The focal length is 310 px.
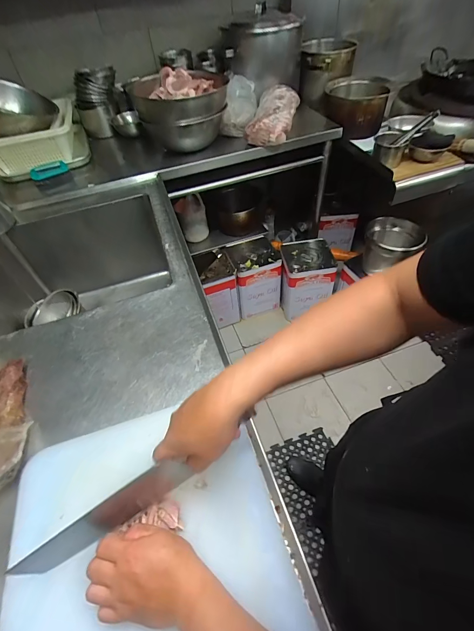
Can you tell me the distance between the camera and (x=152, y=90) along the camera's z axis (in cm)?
132.7

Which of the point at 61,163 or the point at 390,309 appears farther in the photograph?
the point at 61,163

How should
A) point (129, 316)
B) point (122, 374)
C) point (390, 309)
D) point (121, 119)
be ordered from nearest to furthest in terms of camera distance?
point (390, 309), point (122, 374), point (129, 316), point (121, 119)

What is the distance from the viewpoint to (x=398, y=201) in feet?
3.877

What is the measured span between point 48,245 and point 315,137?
112.8cm

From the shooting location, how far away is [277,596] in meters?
0.367

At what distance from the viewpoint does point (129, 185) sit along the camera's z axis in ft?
3.525

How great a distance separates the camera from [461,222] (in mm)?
1358

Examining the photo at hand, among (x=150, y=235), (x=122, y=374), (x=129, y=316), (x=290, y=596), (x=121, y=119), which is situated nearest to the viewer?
(x=290, y=596)

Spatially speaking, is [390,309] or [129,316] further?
[129,316]

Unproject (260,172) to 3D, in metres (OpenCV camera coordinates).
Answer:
(0.099, -0.605, 1.319)

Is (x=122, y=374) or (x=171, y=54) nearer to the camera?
(x=122, y=374)

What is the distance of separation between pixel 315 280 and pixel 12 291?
1198 millimetres

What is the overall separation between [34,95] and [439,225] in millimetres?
1780

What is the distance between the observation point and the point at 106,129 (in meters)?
1.448

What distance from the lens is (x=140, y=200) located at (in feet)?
3.692

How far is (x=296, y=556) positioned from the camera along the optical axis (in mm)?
401

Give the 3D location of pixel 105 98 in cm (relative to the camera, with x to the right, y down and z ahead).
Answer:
(-58.4, -96.6, 138.5)

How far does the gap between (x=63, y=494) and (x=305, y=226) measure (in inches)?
73.42

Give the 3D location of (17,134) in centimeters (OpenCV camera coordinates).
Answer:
(-85.9, -70.9, 121.6)

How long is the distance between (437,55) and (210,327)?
1.811 m

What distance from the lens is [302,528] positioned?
109.3 cm

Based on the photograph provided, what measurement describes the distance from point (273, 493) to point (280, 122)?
1246 millimetres
